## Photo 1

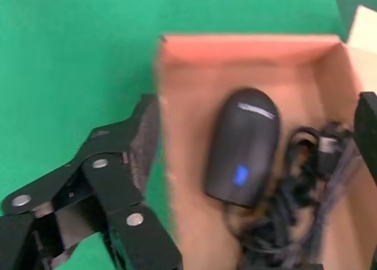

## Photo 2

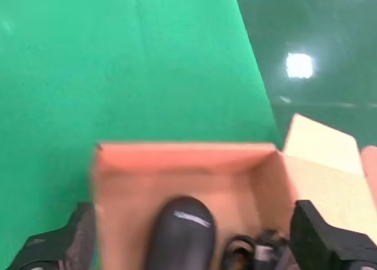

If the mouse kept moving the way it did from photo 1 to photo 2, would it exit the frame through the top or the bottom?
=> The bottom.
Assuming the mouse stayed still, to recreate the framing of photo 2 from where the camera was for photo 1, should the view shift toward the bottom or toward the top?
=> Toward the top.
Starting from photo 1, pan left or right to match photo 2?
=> Right.
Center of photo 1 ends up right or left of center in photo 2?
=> Left.
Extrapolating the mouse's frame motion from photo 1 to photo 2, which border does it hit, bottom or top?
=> Bottom.
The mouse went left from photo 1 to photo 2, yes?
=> Yes.
